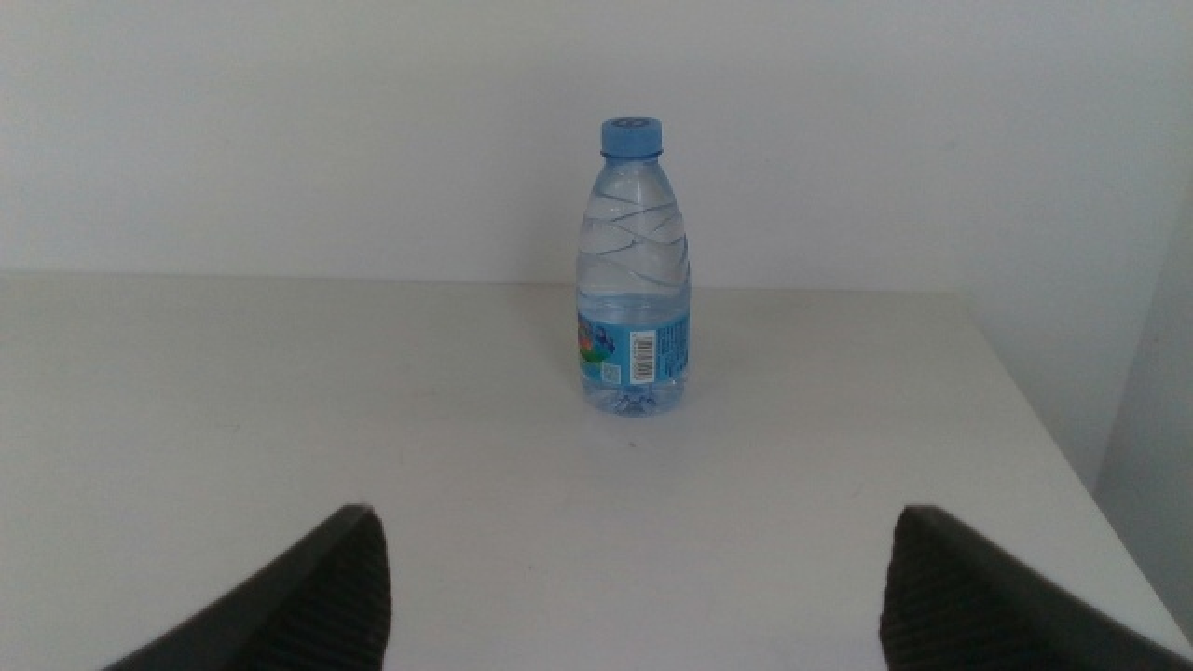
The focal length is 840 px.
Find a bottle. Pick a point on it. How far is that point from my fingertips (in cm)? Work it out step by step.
Where the fingertips would meet: pixel (642, 559), depth ≈ 11.9 cm
Bottle: pixel (630, 260), depth ≈ 45.3 cm
Ahead = object depth - fingertip depth = 45.3 - 11.9 = 33.4 cm
Right of the fingertips ≈ 1.3 cm
Down from the fingertips ≈ -7.2 cm
Straight-line distance = sqrt(ahead^2 + right^2 + down^2) = sqrt(33.4^2 + 1.3^2 + (-7.2)^2) = 34.2 cm
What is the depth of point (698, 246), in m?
0.65
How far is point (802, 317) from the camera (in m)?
0.62
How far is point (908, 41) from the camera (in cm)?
56.6
